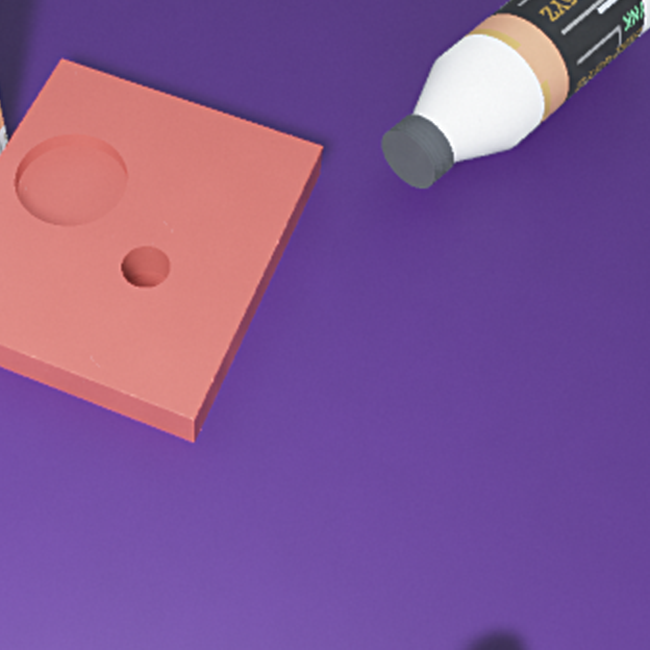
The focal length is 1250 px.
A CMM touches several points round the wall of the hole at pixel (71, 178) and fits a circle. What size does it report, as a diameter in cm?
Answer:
4.9
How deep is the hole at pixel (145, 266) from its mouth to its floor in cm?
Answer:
2.1
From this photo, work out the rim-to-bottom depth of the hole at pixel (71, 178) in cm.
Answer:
0.8
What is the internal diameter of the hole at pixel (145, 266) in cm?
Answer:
2.0
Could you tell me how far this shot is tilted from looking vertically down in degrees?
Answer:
29
